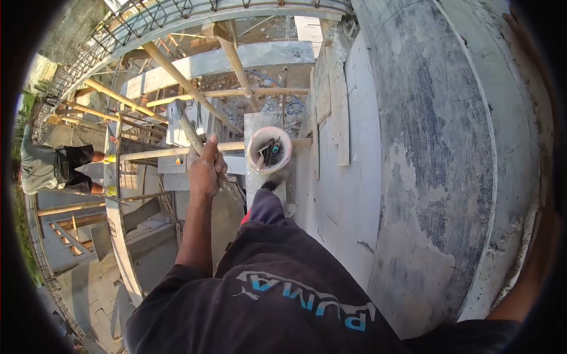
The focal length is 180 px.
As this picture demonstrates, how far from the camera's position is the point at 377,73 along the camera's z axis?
30.5 centimetres

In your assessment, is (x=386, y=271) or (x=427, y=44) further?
(x=386, y=271)

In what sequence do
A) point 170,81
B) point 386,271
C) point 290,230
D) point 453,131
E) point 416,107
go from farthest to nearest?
point 170,81
point 290,230
point 386,271
point 416,107
point 453,131

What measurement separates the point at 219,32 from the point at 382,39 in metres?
0.641

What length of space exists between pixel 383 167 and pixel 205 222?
14.59 inches

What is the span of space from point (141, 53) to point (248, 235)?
114.8 centimetres

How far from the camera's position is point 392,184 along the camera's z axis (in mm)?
281

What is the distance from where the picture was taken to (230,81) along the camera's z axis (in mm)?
3125

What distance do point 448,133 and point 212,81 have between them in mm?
3743

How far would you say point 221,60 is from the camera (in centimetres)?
144.8

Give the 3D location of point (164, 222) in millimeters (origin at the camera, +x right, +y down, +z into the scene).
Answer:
(-2166, 886, 2546)

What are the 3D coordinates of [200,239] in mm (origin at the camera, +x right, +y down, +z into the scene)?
(-175, 135, 316)

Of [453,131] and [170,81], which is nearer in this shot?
[453,131]

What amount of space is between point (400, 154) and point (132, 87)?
95.88 inches

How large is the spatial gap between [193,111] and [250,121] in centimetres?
99.0

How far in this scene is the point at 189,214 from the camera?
12.26 inches

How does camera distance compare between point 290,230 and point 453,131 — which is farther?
point 290,230

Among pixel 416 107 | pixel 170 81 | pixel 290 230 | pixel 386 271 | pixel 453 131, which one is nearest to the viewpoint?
pixel 453 131

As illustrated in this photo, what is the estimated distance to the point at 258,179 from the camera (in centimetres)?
129.5

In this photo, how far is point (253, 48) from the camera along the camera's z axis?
4.513 feet

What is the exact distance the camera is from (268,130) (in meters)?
1.154

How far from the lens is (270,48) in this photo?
138.9 centimetres

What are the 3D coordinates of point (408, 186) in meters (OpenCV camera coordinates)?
(0.183, 0.022, 0.232)
